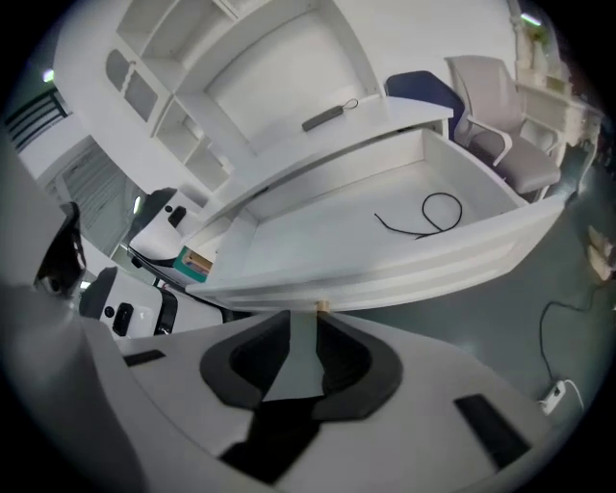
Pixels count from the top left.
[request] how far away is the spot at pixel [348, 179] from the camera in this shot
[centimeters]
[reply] around 34.3 cm
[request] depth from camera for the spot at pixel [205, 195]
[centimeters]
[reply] around 104.8 cm
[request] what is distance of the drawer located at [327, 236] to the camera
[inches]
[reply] around 11.4 in
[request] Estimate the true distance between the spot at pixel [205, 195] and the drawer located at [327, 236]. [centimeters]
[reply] around 123.3 cm
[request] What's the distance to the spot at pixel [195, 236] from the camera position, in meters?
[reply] around 0.524 m
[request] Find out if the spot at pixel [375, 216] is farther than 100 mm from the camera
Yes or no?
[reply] yes
